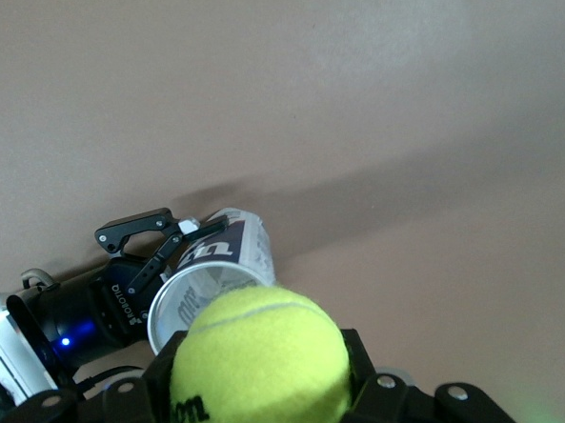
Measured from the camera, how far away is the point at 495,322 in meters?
0.469

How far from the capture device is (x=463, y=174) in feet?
1.376

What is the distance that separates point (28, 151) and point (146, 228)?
0.590 ft

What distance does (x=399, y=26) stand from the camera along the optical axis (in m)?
0.378

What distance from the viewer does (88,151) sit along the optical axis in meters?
0.389

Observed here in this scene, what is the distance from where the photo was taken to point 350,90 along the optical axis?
1.280ft

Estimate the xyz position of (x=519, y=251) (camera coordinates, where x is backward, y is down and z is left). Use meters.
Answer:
(-0.447, 0.050, -0.294)

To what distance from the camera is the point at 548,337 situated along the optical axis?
1.572 feet

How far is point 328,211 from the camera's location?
16.53 inches

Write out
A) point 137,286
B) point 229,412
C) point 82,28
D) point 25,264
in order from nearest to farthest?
point 229,412 < point 137,286 < point 82,28 < point 25,264

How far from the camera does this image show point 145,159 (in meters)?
0.395

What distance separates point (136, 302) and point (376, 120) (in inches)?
11.99

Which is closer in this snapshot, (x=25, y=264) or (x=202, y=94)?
(x=202, y=94)

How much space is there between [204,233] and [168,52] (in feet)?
0.639

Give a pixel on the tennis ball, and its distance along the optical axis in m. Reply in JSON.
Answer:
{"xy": [260, 361], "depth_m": 0.112}

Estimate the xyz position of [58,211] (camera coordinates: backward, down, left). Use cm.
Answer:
(-40.2, 0.0, 24.3)

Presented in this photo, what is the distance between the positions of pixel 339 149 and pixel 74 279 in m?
0.295

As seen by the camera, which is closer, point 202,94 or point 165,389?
point 165,389
